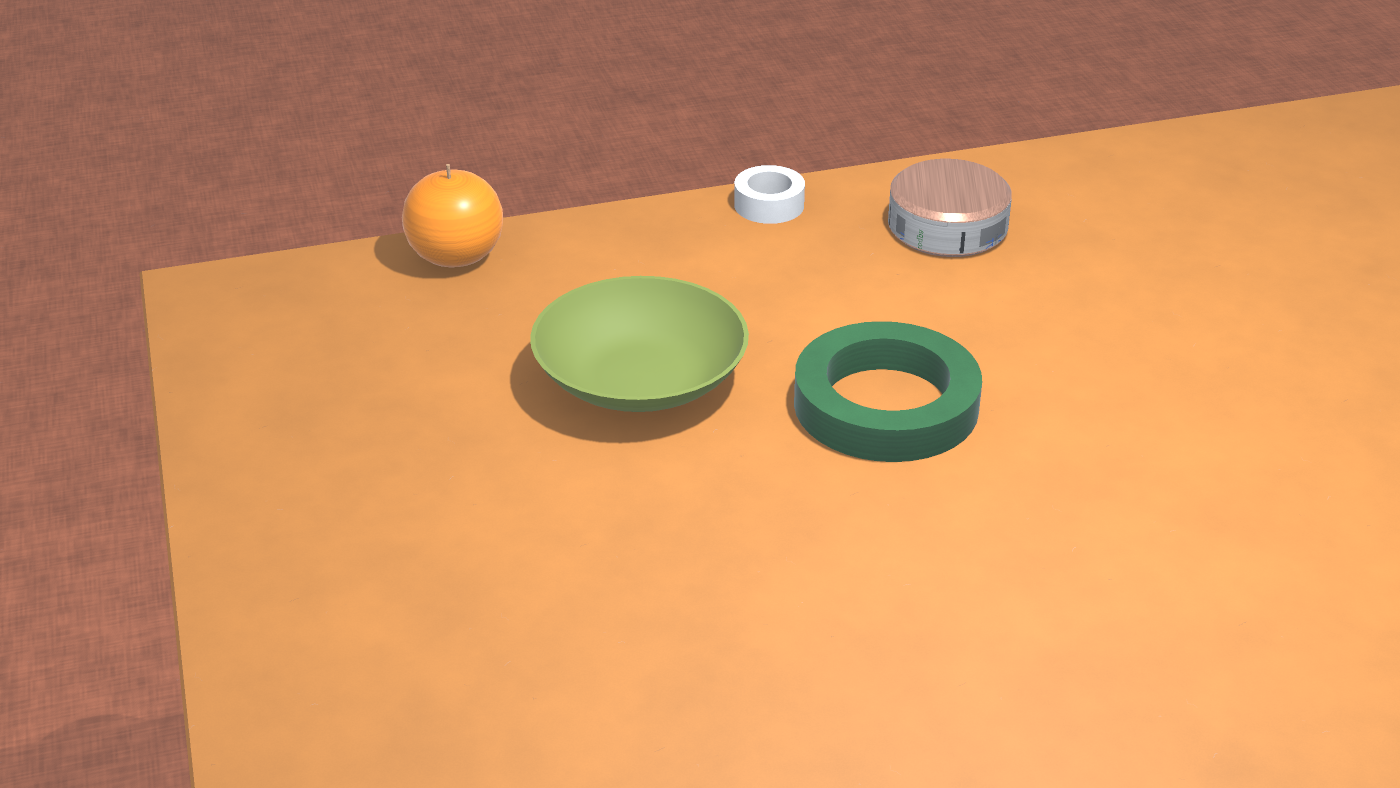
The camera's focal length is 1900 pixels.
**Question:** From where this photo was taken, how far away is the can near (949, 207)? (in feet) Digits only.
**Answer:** 4.3

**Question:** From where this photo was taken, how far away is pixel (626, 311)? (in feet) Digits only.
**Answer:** 4.1

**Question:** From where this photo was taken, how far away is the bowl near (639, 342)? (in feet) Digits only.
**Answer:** 4.0

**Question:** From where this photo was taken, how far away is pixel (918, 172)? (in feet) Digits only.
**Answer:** 4.4

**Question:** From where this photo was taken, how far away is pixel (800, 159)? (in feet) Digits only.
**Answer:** 10.1

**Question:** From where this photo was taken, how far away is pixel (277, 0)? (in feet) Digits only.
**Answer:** 11.7

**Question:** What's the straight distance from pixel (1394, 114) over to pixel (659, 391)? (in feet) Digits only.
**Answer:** 2.2

